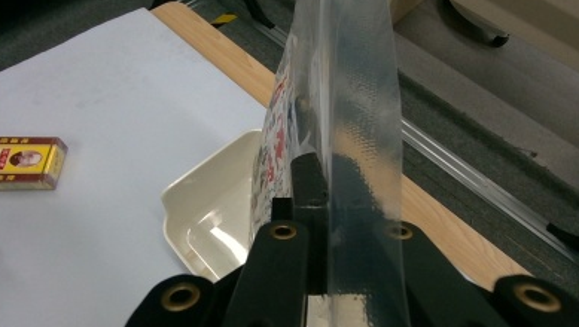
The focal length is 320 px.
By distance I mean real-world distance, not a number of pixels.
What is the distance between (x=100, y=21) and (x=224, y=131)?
1312mm

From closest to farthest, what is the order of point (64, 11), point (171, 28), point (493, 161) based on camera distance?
point (171, 28) < point (493, 161) < point (64, 11)

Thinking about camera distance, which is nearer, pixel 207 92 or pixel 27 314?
pixel 27 314

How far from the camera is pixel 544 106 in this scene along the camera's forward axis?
137.2cm

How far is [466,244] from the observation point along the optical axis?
1.361ft

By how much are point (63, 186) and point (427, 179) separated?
1.09 m

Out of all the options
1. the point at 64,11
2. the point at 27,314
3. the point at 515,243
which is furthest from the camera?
the point at 64,11

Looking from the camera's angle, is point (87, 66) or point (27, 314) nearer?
point (27, 314)

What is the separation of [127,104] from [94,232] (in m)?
0.18

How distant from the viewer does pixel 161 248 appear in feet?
1.17

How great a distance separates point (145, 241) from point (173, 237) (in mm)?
50

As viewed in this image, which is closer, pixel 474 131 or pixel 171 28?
pixel 171 28

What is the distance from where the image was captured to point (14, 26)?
4.279 ft

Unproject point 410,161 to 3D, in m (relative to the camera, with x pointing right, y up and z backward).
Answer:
(0.444, 0.008, -1.184)

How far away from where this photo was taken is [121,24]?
0.51m

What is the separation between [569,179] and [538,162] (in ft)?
0.40

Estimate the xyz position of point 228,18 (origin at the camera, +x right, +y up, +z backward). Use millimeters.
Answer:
(-279, 664, -1467)

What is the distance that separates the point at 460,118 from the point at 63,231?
1.35m

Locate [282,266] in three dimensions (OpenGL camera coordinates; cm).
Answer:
(-0.1, -2.0, -6.3)

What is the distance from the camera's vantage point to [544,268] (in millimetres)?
1036

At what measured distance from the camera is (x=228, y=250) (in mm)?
359

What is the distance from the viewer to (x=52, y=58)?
0.46 m

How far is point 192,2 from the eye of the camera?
1.49m
